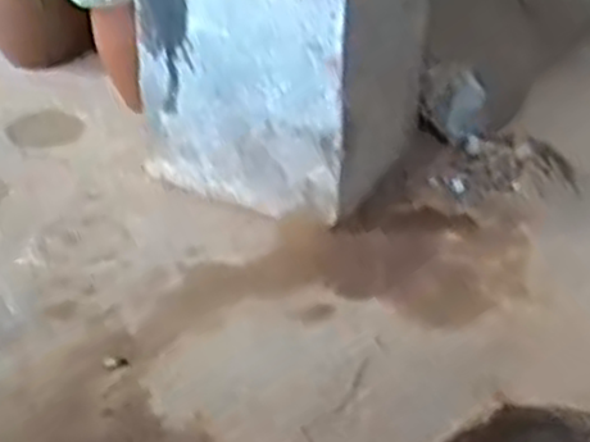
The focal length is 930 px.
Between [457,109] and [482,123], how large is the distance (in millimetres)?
62

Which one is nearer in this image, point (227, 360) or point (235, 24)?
point (227, 360)

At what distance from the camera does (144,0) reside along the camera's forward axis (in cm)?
142.7

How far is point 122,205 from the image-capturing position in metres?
1.547

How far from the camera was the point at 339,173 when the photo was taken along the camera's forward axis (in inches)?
56.94

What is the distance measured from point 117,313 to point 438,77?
0.865 meters

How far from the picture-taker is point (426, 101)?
1.703 metres

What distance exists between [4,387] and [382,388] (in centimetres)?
48.6

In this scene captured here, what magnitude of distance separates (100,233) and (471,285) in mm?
559

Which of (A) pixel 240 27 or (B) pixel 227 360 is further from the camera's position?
(A) pixel 240 27

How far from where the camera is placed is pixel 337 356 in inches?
49.31

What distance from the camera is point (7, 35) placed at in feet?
6.424

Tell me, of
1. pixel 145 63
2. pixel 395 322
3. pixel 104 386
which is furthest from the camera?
pixel 145 63

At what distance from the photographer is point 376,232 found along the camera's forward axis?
1.489 meters

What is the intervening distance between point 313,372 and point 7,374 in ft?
1.321

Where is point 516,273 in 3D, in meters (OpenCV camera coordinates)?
(0.316, 0.077, 1.407)

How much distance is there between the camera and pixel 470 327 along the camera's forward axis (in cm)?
130.9

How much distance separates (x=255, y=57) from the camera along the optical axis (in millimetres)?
1414

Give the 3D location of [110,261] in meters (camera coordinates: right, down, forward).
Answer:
(-0.277, 0.062, 1.379)

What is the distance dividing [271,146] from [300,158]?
0.051 meters

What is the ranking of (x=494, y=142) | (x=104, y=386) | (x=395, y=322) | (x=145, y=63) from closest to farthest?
(x=104, y=386) → (x=395, y=322) → (x=145, y=63) → (x=494, y=142)

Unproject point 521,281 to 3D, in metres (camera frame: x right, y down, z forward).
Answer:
(0.320, 0.087, 1.389)
